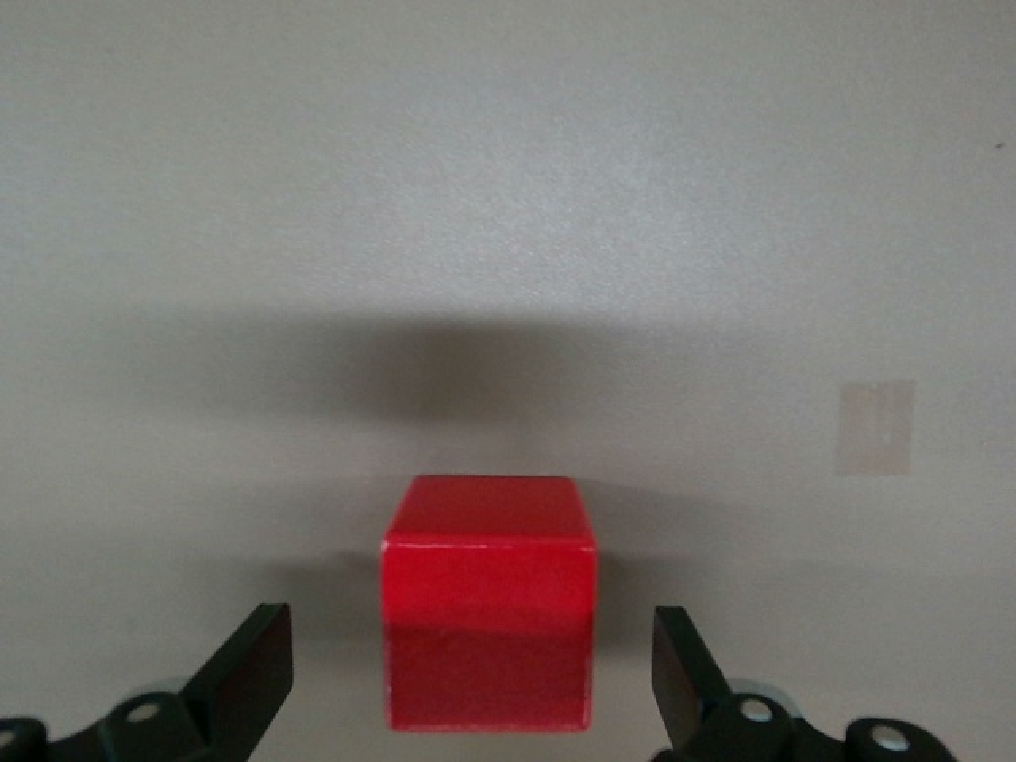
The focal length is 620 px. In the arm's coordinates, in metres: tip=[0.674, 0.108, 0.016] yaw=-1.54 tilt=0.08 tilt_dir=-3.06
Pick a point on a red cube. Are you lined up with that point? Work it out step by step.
Red cube: at (488, 611)
Where the gripper would land: (474, 620)
Gap right in the picture ≈ 0.005 m
Gap up in the picture ≈ 0.013 m
Picture right, in the arm's axes = (cos(yaw), sin(yaw)) = (cos(-1.54), sin(-1.54)) = (0.031, -1.000)
Picture up, in the arm's axes = (-sin(yaw), cos(yaw)) = (1.000, 0.031)
Move = gap right × picture right + gap up × picture up = 0.005 × (0.031, -1.000) + 0.013 × (1.000, 0.031) = (0.013, -0.005) m
Target = tip + move = (0.674, 0.108) + (0.013, -0.005) = (0.687, 0.103) m
Distance to move = √(0.013² + (-0.005)²) = 0.014 m
Lined up (within 0.02 m)? 0.014 < 0.02, so yes
